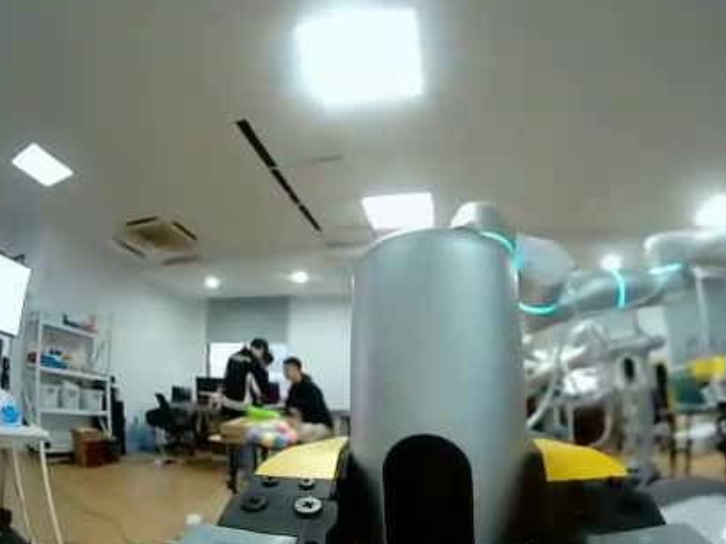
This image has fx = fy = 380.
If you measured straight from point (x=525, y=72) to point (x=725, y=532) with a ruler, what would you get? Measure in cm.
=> About 220.5 centimetres.
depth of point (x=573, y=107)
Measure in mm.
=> About 1967 millimetres.
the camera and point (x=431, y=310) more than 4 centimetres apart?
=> Yes.
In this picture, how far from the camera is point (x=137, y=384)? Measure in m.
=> About 4.288 metres.
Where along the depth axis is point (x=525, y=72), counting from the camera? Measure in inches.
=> About 69.8 inches.
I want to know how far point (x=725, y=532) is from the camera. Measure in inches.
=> About 9.3 inches.
